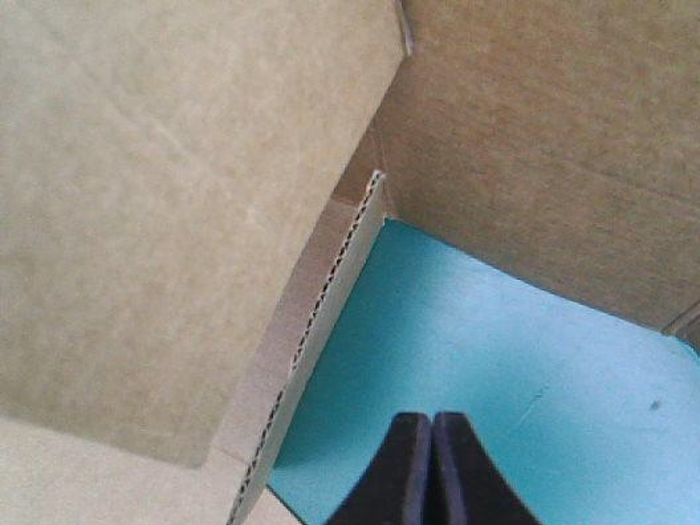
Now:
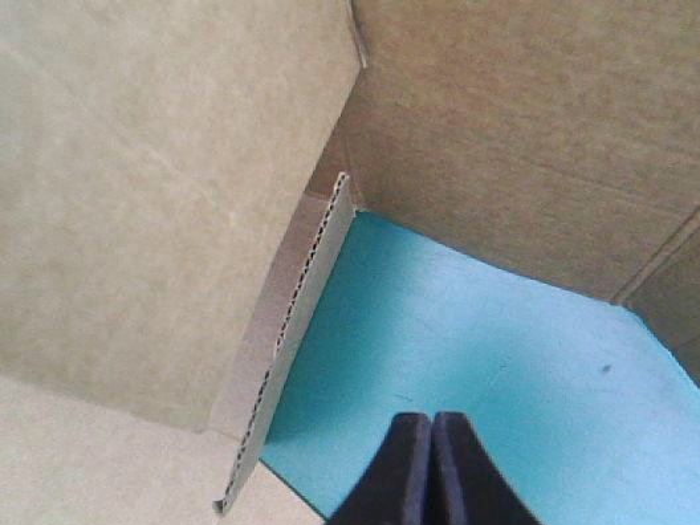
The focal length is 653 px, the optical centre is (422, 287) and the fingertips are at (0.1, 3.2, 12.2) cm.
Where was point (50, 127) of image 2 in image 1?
[27, 81]
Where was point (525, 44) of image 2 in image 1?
[601, 27]
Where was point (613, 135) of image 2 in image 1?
[694, 139]
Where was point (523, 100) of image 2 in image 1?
[590, 95]
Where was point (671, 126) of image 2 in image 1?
out of view
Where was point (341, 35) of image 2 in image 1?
[385, 14]
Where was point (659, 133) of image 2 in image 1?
out of view
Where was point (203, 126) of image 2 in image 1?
[222, 101]
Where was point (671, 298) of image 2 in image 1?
out of view
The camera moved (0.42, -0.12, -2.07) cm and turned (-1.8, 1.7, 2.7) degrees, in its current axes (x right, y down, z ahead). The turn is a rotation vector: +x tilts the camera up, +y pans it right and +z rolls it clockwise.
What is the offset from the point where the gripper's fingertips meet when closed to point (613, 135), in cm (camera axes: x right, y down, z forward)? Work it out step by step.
In image 1: (694, 139)
Lens distortion: small
Without the rotation = (694, 139) rotated by (1.8, -1.7, -2.7) degrees = (666, 107)
Shift in x = 666 - 613 = 53 px
Pixels from centre = 666 - 422 = 244 px
Depth = (focal length * move right - pixels from centre * move ahead) / shift = (653 * 0.42 - 244 * (-2.07)) / 53 = (274.26 - (-505.08)) / 53 = 779.34 / 53 = 14.7 cm
Right of the camera = (x - centre x) * depth / focal length = (613 - 422) * 14.7 / 653 = 4.3 cm
Down from the camera = (y - centre y) * depth / focal length = (135 - 287) * 14.7 / 653 = -3.4 cm
Offset = (right, down, depth) - fingertips = (4.3, -3.4, 14.7) - (0.1, 3.2, 12.2) = (4.2, -6.6, 2.5) cm
Between the fingers? no
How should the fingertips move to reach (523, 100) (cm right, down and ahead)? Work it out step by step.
In image 1: (590, 95)
Lens distortion: small
Without the rotation = (590, 95) rotated by (1.8, -1.7, -2.7) degrees = (561, 67)
Shift in x = 561 - 523 = 38 px
Pixels from centre = 561 - 422 = 139 px
Depth = (focal length * move right - pixels from centre * move ahead) / shift = (653 * 0.42 - 139 * (-2.07)) / 38 = (274.26 - (-287.73)) / 38 = 561.99 / 38 = 14.8 cm
Right of the camera = (x - centre x) * depth / focal length = (523 - 422) * 14.8 / 653 = 2.3 cm
Down from the camera = (y - centre y) * depth / focal length = (100 - 287) * 14.8 / 653 = -4.2 cm
Offset = (right, down, depth) - fingertips = (2.3, -4.2, 14.8) - (0.1, 3.2, 12.2) = (2.2, -7.4, 2.6) cm
Between the fingers? no
